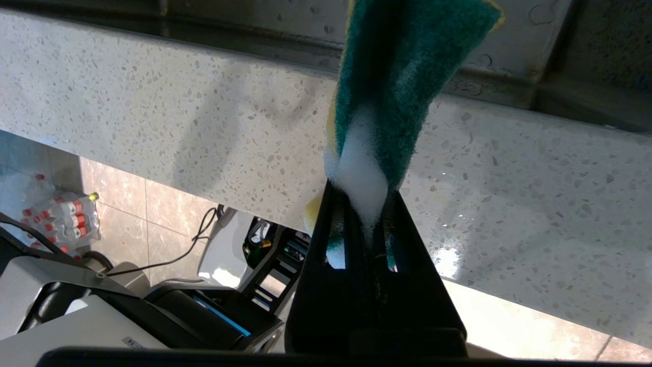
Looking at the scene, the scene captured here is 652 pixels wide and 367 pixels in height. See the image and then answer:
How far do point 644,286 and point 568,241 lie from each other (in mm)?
40

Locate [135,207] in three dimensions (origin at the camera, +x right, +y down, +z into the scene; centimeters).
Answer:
(-88.2, 10.6, 151.7)

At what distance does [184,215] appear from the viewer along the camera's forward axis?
1432 mm

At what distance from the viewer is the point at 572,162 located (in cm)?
15.6

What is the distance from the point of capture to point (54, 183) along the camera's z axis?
155.4 cm

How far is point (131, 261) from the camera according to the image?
1.639 m

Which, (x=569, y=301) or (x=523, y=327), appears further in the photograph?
(x=523, y=327)

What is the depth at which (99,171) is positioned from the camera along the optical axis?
152.2 centimetres

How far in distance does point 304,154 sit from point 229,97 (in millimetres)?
60

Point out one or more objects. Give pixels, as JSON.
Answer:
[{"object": "sponge", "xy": [402, 76]}]

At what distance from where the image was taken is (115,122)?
9.63 inches

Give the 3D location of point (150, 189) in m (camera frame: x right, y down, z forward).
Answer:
(-0.780, 0.020, 1.451)

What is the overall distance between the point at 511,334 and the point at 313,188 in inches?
47.98

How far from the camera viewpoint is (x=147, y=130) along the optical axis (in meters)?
0.237

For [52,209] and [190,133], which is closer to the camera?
[190,133]

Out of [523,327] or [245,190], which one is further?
[523,327]

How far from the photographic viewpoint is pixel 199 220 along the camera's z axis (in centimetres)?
139.2

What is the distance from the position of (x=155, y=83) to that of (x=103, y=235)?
178.1 cm
